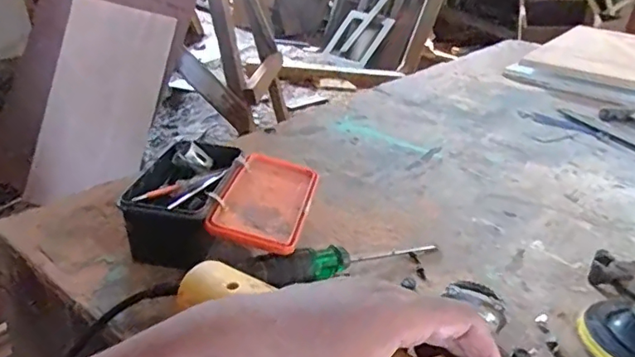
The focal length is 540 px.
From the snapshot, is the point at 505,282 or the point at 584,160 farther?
the point at 584,160

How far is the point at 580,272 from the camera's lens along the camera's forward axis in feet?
1.731

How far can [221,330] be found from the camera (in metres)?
0.273

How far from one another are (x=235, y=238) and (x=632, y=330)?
322mm

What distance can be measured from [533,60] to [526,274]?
0.790 m

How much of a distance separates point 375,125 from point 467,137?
14.1 cm

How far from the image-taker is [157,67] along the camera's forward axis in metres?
1.793

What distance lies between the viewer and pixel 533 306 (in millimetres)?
476

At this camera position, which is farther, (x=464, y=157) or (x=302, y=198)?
(x=464, y=157)

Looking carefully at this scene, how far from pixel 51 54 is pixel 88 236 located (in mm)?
1744

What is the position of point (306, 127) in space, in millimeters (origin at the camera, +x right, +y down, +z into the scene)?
(-17, -75, 796)

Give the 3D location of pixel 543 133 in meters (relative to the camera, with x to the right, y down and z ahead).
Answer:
(0.358, -0.071, 0.862)

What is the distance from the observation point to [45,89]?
1.981 metres

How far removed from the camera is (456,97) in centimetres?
101.1

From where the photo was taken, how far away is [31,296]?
1.535 ft

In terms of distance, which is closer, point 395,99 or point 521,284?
point 521,284

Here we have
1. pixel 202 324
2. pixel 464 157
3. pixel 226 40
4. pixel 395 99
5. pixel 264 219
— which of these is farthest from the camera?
pixel 226 40

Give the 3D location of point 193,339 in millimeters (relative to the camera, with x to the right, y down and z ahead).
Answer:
(-63, 82, 272)

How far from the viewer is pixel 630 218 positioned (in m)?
0.640

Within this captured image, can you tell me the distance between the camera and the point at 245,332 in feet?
0.887

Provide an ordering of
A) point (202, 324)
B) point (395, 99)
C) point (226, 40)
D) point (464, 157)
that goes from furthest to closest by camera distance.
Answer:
point (226, 40), point (395, 99), point (464, 157), point (202, 324)

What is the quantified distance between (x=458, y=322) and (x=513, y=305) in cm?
20.2

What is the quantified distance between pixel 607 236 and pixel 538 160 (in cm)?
19.5
